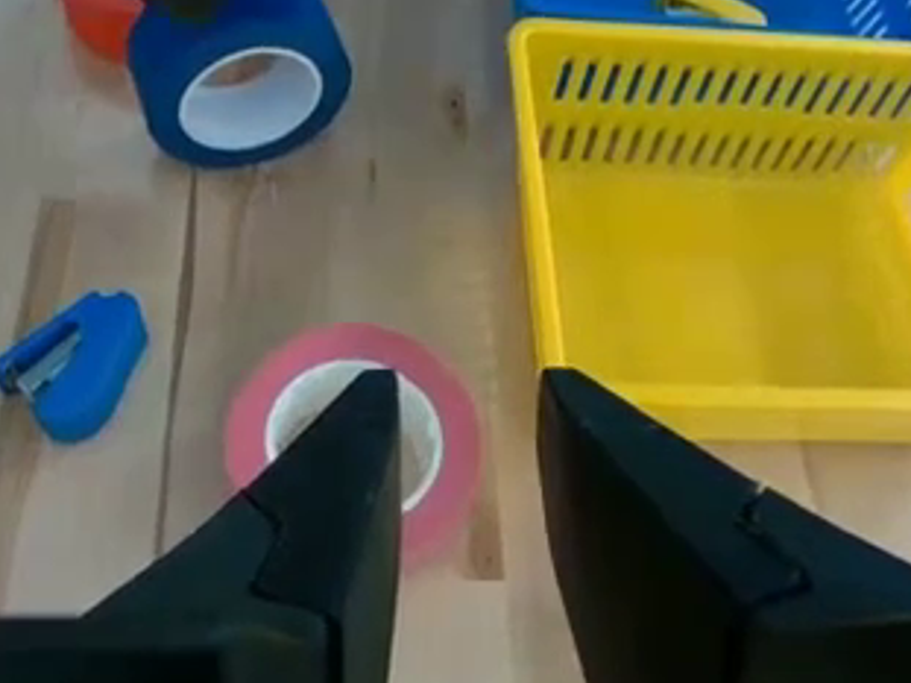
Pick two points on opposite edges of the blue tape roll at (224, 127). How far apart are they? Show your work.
True size ≈ 5.7 cm
Opposite edges: (144, 111), (332, 30)
Size in pixels = sqrt((332 - 144)^2 + (111 - 30)^2) = 205 px
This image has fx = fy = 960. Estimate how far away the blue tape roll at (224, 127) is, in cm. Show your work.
Depth = focal length * true size / size in pixels = 960 * 5.7 / 205 = 26.7 cm
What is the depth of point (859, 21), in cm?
35.0
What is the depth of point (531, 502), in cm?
25.3
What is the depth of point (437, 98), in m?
0.323
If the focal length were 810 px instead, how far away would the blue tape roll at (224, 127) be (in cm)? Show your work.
Depth = focal length * true size / size in pixels = 810 * 5.7 / 205 = 22.5 cm
